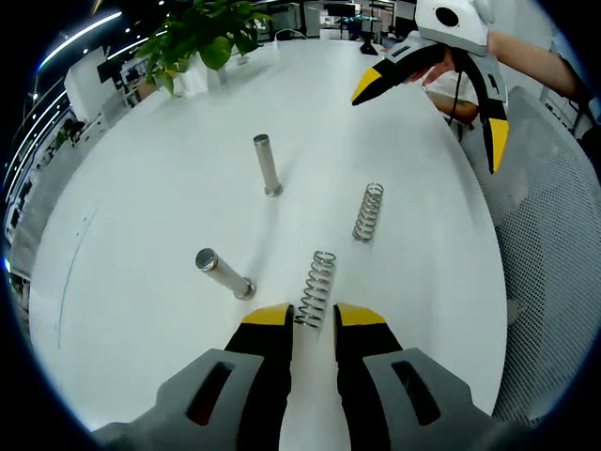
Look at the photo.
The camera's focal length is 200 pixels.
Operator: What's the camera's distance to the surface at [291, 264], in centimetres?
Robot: Close to 14.3 cm.
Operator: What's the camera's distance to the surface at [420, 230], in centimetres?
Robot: Close to 15.3 cm.
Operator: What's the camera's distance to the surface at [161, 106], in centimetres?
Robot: Close to 42.2 cm.
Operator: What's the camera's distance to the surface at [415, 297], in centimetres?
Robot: Close to 12.3 cm.
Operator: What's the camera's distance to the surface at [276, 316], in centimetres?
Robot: Close to 9.0 cm.
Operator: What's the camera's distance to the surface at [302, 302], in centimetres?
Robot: Close to 12.8 cm.
